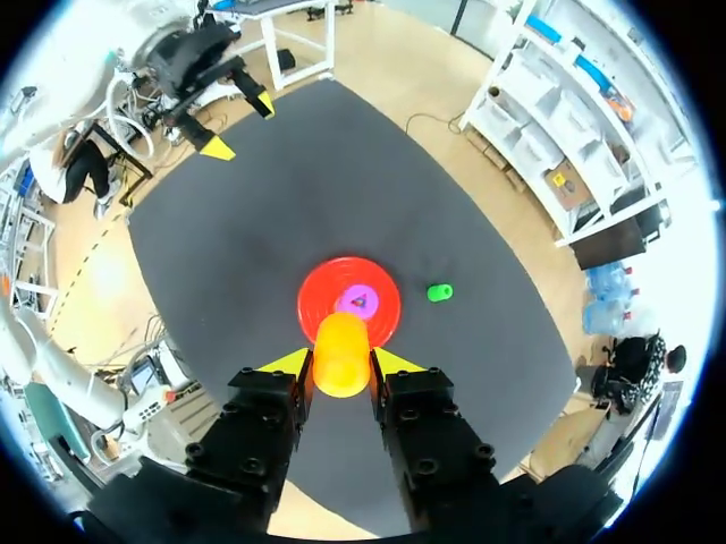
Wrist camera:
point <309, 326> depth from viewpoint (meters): 0.373
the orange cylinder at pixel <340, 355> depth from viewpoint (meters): 0.102
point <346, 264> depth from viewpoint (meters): 0.396
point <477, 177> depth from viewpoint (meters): 1.284
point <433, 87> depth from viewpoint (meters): 1.458
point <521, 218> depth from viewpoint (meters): 1.237
